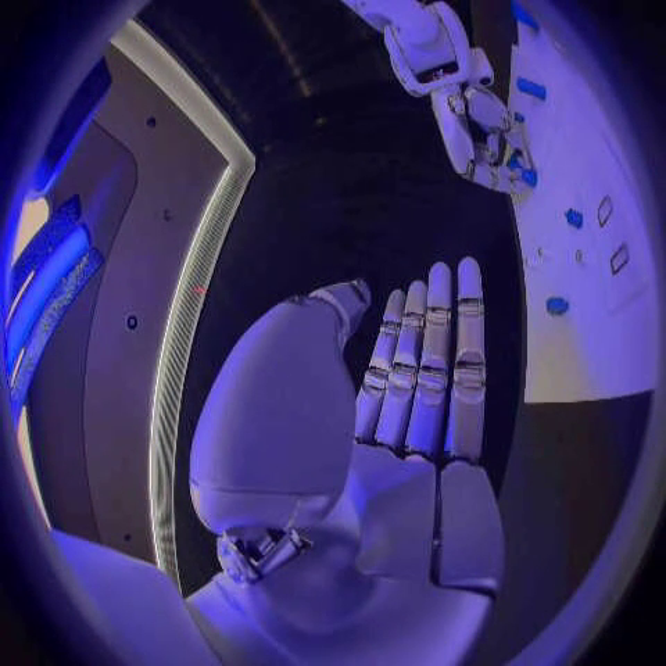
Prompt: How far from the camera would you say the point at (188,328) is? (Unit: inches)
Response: 43.0 in

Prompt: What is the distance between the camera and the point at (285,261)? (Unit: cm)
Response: 85.4 cm

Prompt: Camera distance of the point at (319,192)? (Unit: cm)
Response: 86.6 cm

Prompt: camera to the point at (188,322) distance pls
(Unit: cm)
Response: 109.1 cm

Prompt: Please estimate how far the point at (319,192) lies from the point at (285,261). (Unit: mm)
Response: 343 mm

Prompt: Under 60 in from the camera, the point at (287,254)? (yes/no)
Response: yes

